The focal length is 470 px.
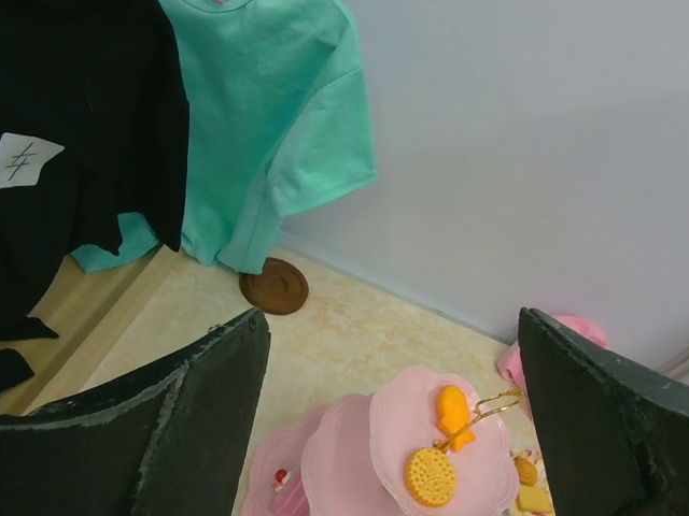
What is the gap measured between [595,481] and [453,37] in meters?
0.628

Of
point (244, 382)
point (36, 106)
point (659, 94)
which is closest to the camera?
point (244, 382)

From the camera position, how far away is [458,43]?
61.0cm

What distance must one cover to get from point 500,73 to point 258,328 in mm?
607

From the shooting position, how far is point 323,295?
787mm

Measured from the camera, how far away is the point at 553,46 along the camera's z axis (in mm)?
589

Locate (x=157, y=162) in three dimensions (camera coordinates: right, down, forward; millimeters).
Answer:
(-193, -99, 505)

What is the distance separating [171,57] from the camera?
16.61 inches

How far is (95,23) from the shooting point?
0.369 meters

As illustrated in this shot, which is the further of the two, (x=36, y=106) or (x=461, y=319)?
(x=461, y=319)

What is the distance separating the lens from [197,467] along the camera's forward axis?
0.098m

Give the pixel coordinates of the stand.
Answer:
[360,453]

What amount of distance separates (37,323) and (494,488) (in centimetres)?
51.8

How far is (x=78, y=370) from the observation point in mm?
517

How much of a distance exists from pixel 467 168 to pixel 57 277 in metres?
0.583

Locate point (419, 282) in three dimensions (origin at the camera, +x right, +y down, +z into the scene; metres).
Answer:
(0.143, 0.046, 0.876)

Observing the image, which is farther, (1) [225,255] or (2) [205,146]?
(1) [225,255]

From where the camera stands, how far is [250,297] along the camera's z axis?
718mm
